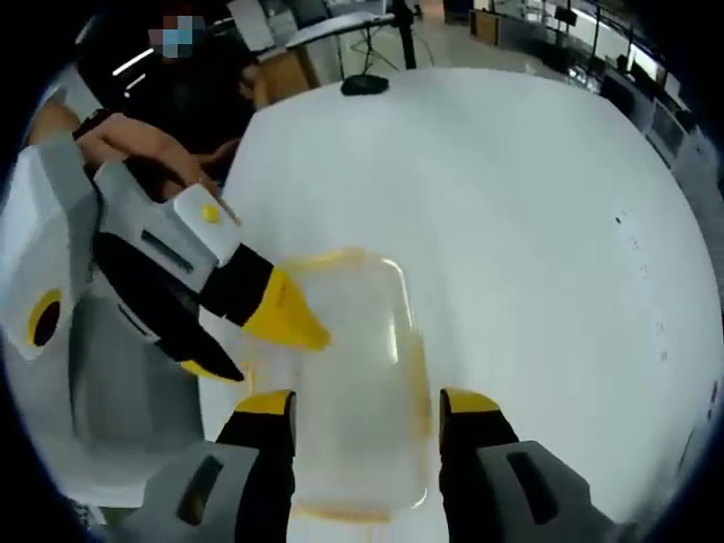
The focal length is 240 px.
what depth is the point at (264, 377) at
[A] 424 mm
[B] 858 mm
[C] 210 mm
C
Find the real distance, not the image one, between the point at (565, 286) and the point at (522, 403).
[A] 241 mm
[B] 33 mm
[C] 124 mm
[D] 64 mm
C
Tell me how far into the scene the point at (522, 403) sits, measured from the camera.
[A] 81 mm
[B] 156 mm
B
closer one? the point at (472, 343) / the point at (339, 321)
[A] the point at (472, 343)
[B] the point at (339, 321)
A
